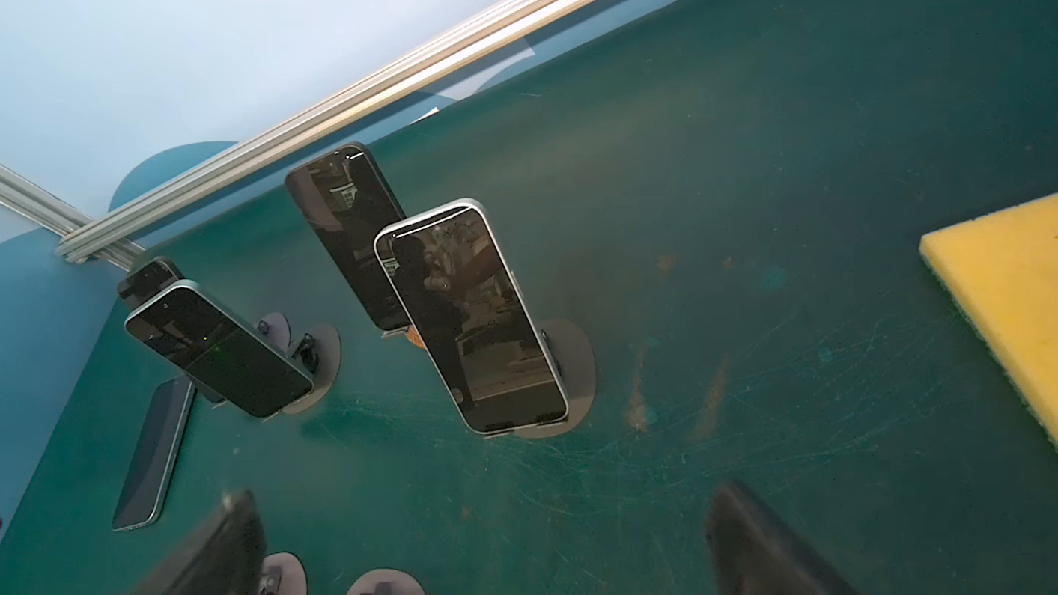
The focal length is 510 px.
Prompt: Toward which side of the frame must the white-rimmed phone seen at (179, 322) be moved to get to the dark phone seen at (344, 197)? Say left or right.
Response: right

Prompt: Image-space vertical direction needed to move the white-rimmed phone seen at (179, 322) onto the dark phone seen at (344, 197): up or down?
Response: up

